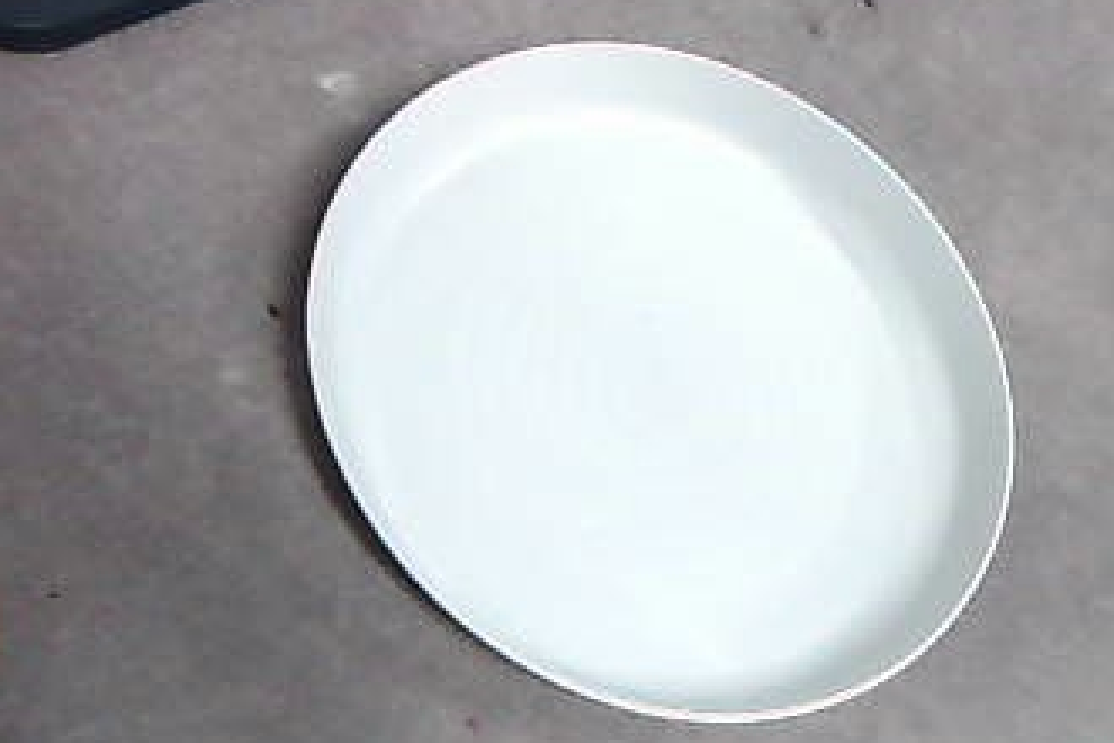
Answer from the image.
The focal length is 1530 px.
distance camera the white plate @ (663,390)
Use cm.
39.9
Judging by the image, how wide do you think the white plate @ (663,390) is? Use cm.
18.8
